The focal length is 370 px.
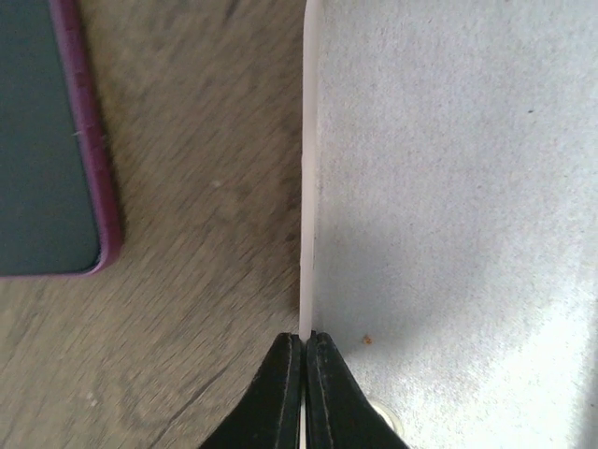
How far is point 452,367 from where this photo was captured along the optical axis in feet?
0.303

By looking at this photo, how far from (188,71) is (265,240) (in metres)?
0.050

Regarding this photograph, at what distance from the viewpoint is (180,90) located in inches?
3.89

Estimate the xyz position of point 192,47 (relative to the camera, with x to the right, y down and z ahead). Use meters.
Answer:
(-0.027, -0.047, 0.095)

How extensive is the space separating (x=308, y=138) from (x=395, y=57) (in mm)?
27

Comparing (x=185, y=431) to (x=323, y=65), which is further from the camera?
(x=185, y=431)

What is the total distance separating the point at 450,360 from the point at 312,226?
4.9 centimetres

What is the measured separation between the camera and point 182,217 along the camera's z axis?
0.108 meters

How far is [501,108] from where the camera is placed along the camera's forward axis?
0.077 metres

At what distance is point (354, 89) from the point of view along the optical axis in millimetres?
83

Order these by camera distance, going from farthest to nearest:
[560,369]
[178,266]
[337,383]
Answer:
[178,266]
[560,369]
[337,383]

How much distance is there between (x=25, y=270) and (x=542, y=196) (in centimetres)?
14.5

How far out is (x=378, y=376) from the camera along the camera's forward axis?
0.098 metres

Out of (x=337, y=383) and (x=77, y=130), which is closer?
(x=337, y=383)

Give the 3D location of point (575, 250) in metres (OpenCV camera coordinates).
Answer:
(0.062, 0.006, 0.080)

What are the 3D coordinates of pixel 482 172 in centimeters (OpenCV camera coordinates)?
(4.1, -1.1, 8.0)

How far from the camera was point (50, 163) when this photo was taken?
0.104 meters

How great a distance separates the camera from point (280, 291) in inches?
4.20

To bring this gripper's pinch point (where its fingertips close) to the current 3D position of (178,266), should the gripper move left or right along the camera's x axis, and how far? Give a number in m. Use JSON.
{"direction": "left", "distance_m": 0.038}

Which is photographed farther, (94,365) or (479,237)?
(94,365)

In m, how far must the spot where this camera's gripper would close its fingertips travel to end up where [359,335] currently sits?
0.016

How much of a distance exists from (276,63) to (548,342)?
95mm

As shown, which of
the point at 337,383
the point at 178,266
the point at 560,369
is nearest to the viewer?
the point at 337,383

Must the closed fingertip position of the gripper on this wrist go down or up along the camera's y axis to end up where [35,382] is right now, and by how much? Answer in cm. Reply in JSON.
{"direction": "down", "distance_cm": 2.7}

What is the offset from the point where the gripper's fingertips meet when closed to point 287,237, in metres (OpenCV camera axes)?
(-0.004, -0.031, 0.007)

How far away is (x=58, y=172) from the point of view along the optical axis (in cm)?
10.4

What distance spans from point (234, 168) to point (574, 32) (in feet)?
0.267
